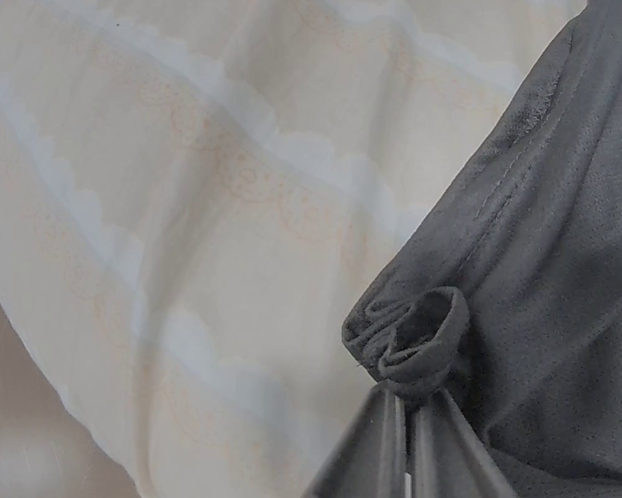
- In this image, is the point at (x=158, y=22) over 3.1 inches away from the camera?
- Yes
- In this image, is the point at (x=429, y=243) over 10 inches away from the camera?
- No
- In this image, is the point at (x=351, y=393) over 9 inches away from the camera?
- No
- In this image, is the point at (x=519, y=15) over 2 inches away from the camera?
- Yes
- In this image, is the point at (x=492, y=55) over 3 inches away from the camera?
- Yes
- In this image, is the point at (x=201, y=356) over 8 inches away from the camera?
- No
